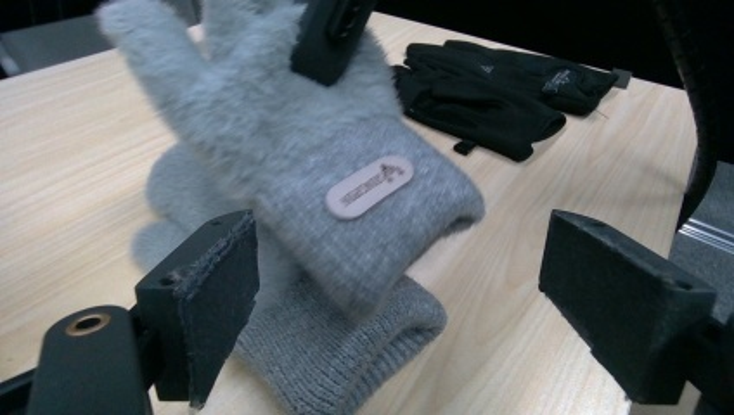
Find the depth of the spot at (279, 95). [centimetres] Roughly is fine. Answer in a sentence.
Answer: The depth of the spot at (279, 95) is 14 cm.
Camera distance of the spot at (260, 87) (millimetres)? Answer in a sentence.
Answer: The depth of the spot at (260, 87) is 140 mm.
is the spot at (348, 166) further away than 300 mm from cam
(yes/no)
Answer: no
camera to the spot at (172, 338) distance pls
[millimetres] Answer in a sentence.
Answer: From where the picture was taken, the spot at (172, 338) is about 65 mm away.
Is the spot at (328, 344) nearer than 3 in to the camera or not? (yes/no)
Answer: no
